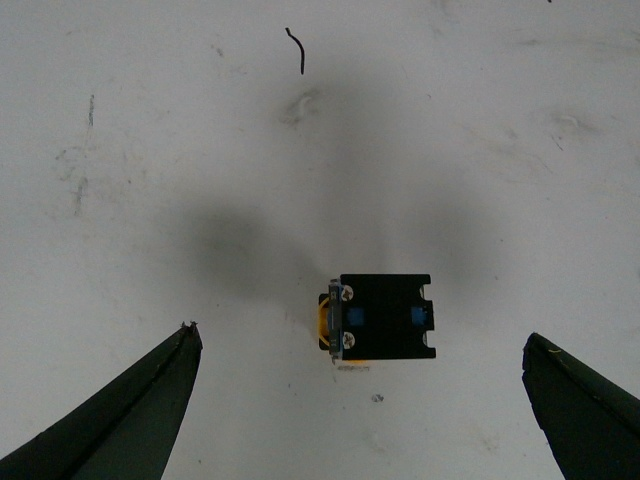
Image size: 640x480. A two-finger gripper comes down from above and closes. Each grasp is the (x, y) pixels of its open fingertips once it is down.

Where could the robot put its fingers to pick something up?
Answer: [[334, 248], [398, 399]]

